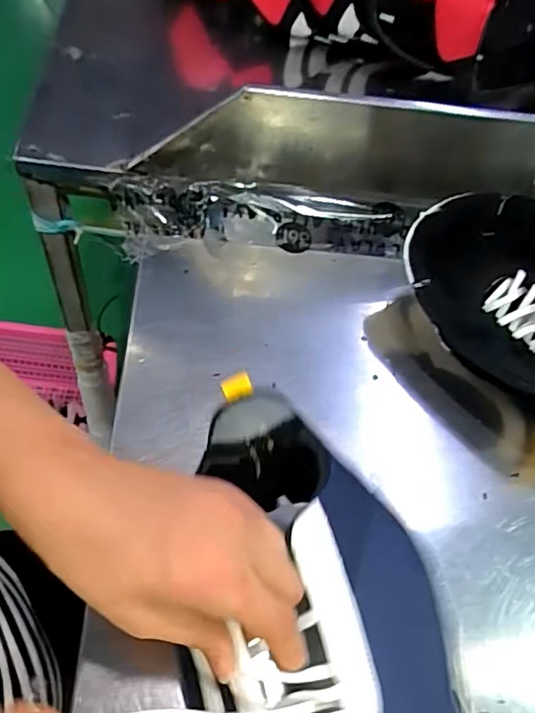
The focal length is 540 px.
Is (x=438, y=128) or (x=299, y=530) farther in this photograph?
(x=438, y=128)

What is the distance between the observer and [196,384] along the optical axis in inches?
16.97

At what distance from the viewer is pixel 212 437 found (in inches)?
11.92

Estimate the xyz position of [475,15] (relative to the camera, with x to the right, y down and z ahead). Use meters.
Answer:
(0.202, -0.326, 0.598)

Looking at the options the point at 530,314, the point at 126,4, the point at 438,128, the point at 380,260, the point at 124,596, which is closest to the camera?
the point at 124,596

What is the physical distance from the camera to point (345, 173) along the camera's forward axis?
65.2cm

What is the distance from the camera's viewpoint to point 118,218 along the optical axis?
57.6 centimetres

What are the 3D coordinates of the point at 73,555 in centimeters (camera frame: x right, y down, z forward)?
(-7.9, 8.0, 20.5)

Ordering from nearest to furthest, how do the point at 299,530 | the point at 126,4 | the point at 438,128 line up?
the point at 299,530, the point at 438,128, the point at 126,4

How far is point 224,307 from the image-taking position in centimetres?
47.1

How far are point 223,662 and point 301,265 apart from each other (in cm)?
36.4

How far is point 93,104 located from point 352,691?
0.592 m

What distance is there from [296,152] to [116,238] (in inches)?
8.75

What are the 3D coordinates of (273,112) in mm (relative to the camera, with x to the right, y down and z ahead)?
(4, -193, 479)

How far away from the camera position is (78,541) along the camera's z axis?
8.03 inches

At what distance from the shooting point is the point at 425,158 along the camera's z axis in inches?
24.76

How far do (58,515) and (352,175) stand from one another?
21.58 inches

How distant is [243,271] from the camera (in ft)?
1.644

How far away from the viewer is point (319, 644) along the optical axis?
9.42 inches

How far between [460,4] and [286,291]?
1.151ft

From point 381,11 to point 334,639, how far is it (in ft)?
2.203

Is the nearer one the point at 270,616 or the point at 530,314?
the point at 270,616
